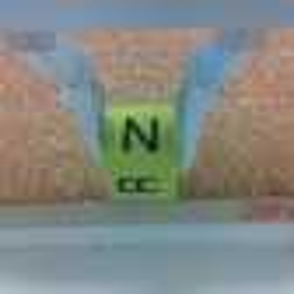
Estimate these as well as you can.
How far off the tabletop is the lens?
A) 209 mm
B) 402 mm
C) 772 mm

A) 209 mm

